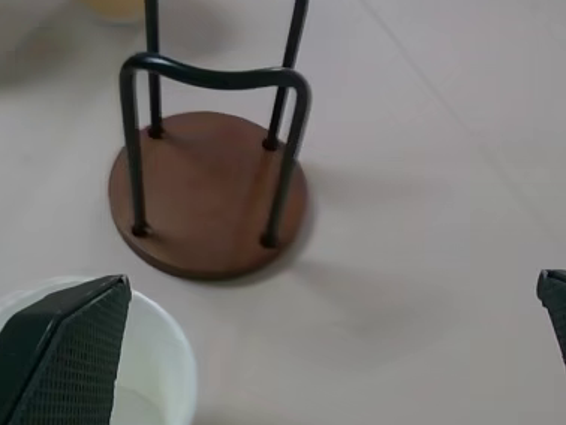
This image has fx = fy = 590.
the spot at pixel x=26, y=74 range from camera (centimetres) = 35
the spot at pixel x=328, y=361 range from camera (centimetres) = 28
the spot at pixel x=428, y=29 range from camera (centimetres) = 44
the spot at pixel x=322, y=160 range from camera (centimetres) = 35
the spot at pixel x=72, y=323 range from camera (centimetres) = 8
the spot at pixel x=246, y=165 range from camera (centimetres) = 33
